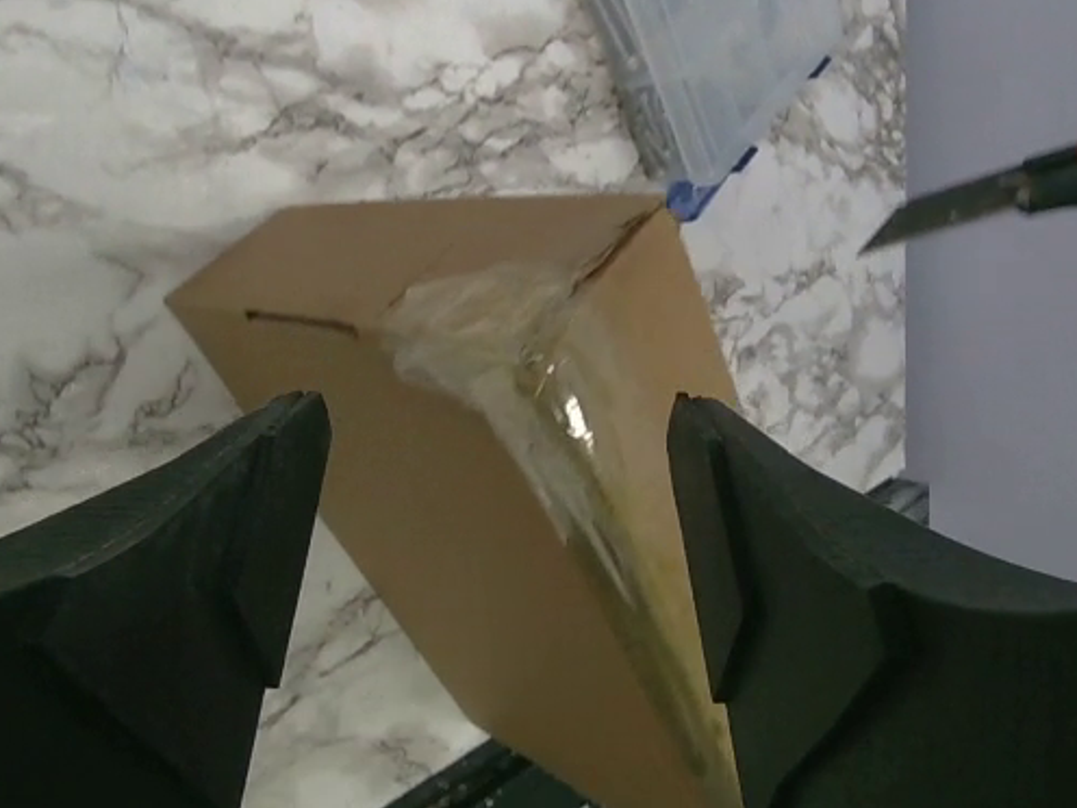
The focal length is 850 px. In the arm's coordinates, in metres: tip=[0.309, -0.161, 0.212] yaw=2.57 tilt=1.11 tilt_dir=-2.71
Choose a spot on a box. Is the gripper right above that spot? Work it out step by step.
Box: at (500, 348)
Where the gripper would land: (86, 354)
Error right in the picture ≈ 0.022 m
Error up in the picture ≈ 0.009 m
Picture right, in the arm's axes = (cos(yaw), sin(yaw)) = (cos(2.57), sin(2.57)) = (-0.841, 0.541)
Picture up, in the arm's axes = (-sin(yaw), cos(yaw)) = (-0.541, -0.841)
Move = error right · picture right + error up · picture up = 0.022 · (-0.841, 0.541) + 0.009 · (-0.541, -0.841) = (-0.023, 0.004) m
New position = tip + move = (0.309, -0.161) + (-0.023, 0.004) = (0.286, -0.157) m
Length of the move = √((-0.023)² + 0.004²) = 0.023 m
Lined up (within 0.02 m)? 0.023 ≥ 0.02, so no
